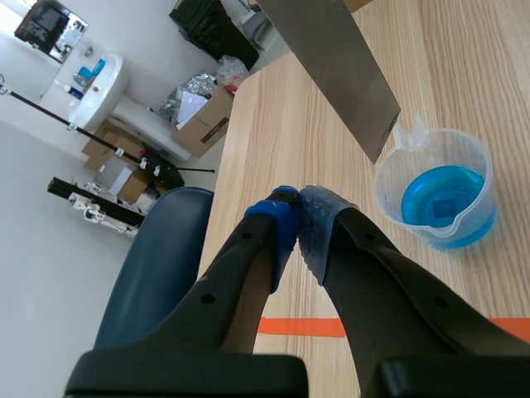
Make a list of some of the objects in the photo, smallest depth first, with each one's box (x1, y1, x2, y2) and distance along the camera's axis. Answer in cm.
1. flat metal blade: [258, 0, 401, 163], 16.9 cm
2. clear plastic measuring cup: [374, 115, 495, 248], 32.4 cm
3. dark blue chair: [94, 187, 213, 350], 59.1 cm
4. white pedestal sink: [69, 55, 191, 161], 190.2 cm
5. wall mirror: [14, 0, 88, 64], 196.1 cm
6. black tripod: [0, 74, 215, 189], 200.4 cm
7. clear plastic bag: [215, 56, 249, 94], 209.1 cm
8. black trash bin: [170, 0, 259, 70], 210.2 cm
9. cardboard box: [118, 170, 153, 204], 212.3 cm
10. cardboard box: [172, 86, 234, 157], 214.2 cm
11. clear plastic bag: [159, 71, 217, 126], 215.4 cm
12. cardboard box: [84, 132, 144, 173], 225.4 cm
13. cardboard box: [82, 120, 142, 157], 229.9 cm

